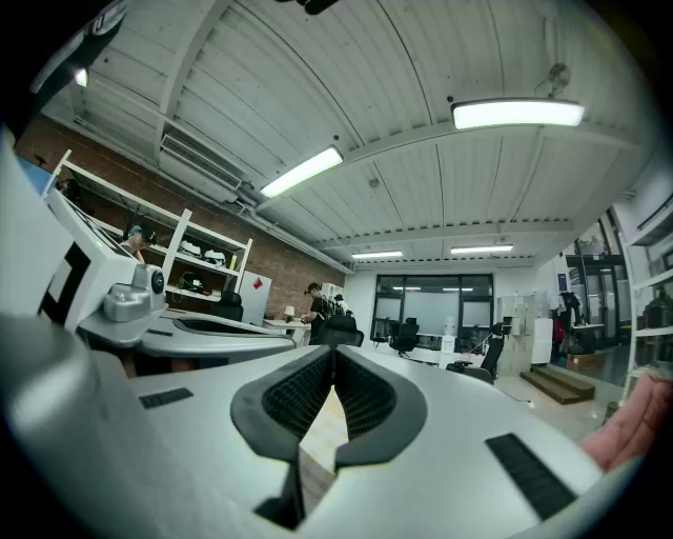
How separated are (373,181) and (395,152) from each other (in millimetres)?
787

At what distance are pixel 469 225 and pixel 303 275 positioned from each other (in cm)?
393.2

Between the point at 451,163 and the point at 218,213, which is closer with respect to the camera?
the point at 451,163

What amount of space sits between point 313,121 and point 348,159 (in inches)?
22.00

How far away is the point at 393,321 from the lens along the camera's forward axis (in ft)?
15.540

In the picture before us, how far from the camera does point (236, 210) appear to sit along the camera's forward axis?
99.50 inches

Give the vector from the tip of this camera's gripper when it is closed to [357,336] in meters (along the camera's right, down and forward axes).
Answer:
(0.257, 0.744, 1.634)

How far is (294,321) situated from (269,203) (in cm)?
271.2

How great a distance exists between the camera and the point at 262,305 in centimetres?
257.0

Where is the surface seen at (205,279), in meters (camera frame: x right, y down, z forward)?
(-2.253, 0.210, 2.303)

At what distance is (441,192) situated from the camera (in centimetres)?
190.1

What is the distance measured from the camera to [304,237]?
4.259 m

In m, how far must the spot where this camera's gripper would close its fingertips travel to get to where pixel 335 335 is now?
1.809

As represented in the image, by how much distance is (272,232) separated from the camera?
3.176 meters

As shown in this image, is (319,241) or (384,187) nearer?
(384,187)

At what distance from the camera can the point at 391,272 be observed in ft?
16.834

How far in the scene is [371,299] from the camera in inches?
204.37

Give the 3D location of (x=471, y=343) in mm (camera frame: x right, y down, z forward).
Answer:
(3715, 2081, 3289)

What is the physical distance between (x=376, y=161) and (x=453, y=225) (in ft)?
6.442

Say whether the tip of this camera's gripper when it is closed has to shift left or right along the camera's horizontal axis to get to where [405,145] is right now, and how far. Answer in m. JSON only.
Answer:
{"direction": "right", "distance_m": 0.644}

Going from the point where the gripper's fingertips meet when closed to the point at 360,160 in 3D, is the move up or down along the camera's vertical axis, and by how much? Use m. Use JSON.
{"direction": "up", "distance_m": 1.154}

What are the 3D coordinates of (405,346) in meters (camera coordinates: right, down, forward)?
(1.799, 2.043, 3.638)

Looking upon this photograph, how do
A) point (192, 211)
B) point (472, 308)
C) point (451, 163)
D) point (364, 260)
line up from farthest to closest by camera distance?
1. point (364, 260)
2. point (472, 308)
3. point (192, 211)
4. point (451, 163)

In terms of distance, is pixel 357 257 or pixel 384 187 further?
pixel 357 257

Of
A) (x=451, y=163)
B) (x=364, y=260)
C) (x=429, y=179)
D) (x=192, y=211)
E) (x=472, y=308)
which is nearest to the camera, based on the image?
(x=451, y=163)

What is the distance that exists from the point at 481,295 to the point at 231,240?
5963 millimetres

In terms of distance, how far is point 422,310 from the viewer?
4.358 meters
